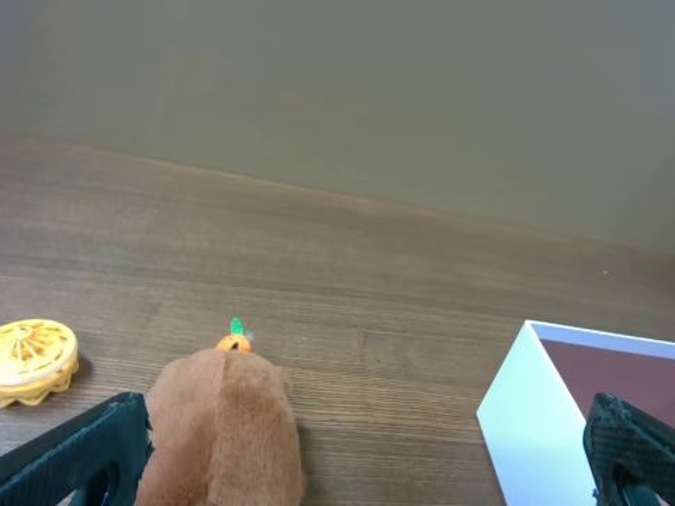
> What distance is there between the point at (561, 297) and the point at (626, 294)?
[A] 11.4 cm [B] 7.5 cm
A
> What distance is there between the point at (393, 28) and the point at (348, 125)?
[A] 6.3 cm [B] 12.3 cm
B
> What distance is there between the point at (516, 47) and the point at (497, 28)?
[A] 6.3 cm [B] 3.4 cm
B
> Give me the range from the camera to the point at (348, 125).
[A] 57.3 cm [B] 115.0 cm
A
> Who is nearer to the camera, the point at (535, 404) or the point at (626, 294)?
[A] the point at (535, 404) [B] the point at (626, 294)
A
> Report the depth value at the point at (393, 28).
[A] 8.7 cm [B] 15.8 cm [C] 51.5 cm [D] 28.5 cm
C
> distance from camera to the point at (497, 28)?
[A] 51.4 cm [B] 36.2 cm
A
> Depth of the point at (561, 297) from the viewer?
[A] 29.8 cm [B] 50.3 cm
B
